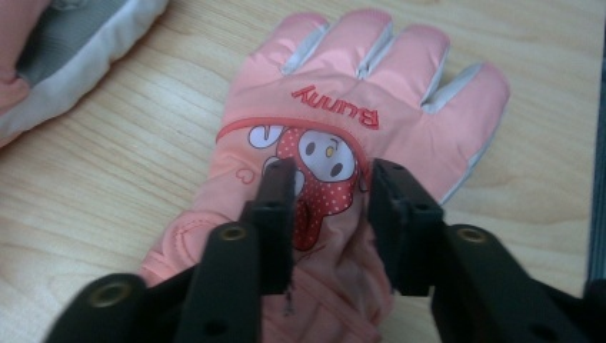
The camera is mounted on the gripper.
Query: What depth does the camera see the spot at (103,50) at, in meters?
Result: 0.135 m
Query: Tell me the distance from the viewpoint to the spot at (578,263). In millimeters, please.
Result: 147 mm
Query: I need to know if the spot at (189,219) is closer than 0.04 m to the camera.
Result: no
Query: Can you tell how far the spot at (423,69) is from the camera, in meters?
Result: 0.133 m
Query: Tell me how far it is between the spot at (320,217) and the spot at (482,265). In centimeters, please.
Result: 5.0 cm
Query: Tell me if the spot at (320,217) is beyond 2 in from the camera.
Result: yes
